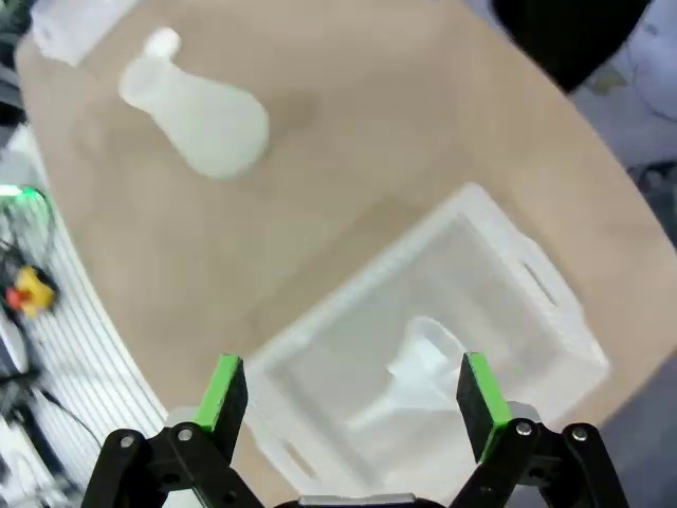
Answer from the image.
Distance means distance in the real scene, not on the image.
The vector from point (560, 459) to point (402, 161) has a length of 33.7 cm.
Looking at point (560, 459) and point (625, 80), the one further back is point (625, 80).
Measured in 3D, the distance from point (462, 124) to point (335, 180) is 14.6 cm.
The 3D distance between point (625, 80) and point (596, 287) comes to 136.7 cm.
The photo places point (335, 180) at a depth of 39.2 cm.
